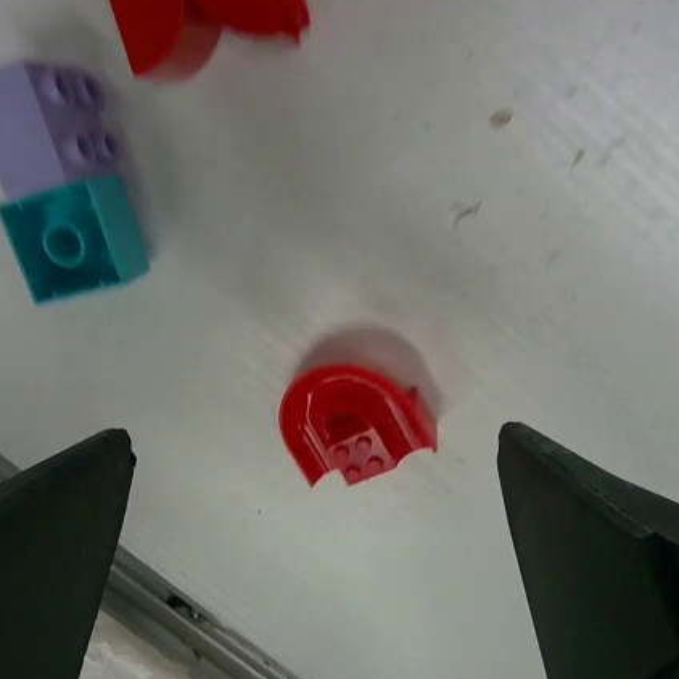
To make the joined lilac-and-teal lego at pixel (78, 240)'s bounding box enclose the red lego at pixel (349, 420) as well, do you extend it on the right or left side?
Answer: Right
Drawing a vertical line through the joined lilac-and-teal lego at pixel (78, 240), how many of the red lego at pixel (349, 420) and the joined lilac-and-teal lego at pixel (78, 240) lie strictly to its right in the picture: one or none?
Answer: One
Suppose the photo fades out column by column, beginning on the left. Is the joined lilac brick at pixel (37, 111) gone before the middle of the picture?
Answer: Yes
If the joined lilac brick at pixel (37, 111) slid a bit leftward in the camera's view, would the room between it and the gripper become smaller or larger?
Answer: Larger
